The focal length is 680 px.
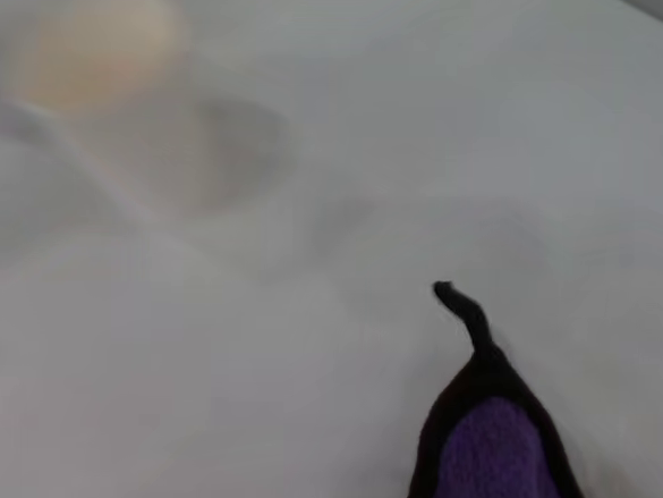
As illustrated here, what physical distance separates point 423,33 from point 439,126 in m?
0.071

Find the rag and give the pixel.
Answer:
(493, 461)

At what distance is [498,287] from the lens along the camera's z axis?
12.07 inches

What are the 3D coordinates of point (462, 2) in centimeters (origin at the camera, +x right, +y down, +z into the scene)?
(7.7, -14.5, 40.6)

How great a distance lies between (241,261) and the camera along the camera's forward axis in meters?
0.331

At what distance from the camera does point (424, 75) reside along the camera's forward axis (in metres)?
0.379

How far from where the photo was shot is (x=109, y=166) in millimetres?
328

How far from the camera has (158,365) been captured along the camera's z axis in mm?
309

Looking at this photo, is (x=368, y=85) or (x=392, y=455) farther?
(x=368, y=85)

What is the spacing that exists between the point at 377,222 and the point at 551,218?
81 millimetres

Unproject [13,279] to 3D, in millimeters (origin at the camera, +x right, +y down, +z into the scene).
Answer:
(-158, 15, 346)

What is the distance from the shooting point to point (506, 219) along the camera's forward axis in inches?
12.77

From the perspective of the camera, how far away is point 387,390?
0.289 metres

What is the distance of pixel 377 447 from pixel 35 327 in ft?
0.568

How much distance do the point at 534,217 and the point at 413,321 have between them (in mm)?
78

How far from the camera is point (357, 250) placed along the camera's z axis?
1.070ft
